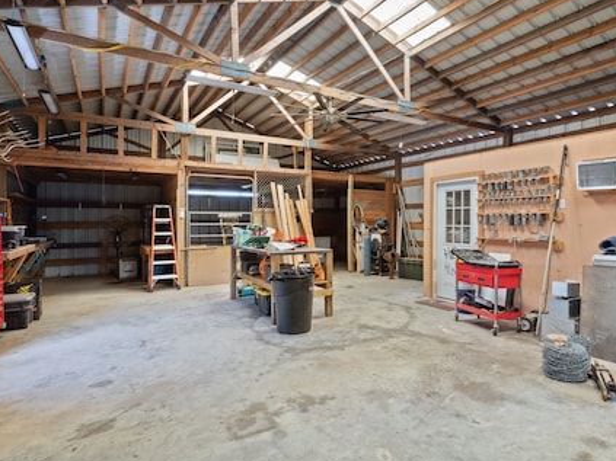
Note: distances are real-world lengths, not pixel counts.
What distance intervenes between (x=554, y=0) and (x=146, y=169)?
25.7 feet

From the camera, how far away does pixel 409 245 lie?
11.3m

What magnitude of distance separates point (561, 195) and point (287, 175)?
6488 millimetres

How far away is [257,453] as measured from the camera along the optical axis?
233 centimetres

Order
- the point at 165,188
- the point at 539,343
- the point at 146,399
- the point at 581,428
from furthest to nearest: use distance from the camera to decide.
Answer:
the point at 165,188
the point at 539,343
the point at 146,399
the point at 581,428

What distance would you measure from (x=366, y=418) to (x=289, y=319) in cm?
219

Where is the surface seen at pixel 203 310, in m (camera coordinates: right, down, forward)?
(-1.61, 1.25, 6.30)

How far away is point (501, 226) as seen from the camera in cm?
549

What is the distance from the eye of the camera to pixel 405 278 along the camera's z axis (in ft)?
32.3

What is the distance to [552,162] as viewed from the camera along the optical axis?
15.9 ft

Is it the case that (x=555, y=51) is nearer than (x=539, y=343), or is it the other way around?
(x=539, y=343)

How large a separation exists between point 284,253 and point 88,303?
409 cm

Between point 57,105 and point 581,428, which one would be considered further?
point 57,105

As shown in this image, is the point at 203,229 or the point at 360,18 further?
the point at 203,229

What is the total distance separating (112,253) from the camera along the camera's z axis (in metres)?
12.1

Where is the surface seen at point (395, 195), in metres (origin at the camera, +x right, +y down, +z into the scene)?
(2.78, -1.11, 11.97)

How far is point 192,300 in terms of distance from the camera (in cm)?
719

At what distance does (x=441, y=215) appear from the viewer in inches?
265

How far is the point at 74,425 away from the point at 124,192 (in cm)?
1090

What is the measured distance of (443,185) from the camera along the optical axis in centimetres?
667

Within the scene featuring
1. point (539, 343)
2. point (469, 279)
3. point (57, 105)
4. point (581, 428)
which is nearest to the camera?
point (581, 428)

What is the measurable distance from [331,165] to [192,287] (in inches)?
327

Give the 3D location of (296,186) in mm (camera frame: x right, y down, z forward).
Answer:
(-256, -1146, 10073)
